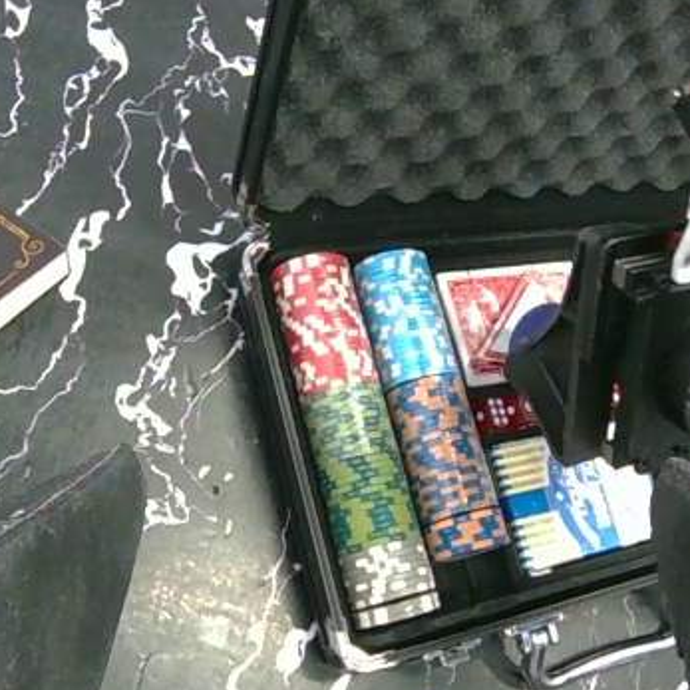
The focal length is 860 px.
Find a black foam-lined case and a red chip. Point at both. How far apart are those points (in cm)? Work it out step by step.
Black foam-lined case: at (498, 16), depth ≈ 36.8 cm
Red chip: at (323, 325), depth ≈ 40.2 cm
Offset across the image ≈ 15.2 cm
Depth offset = 40.2 - 36.8 = 3.4 cm
Straight-line distance = √(offset across the image² + depth offset²) = √(15.2² + 3.4²) = 15.6 cm
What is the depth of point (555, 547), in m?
0.425
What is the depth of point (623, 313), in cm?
31.8
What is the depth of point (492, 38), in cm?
37.3
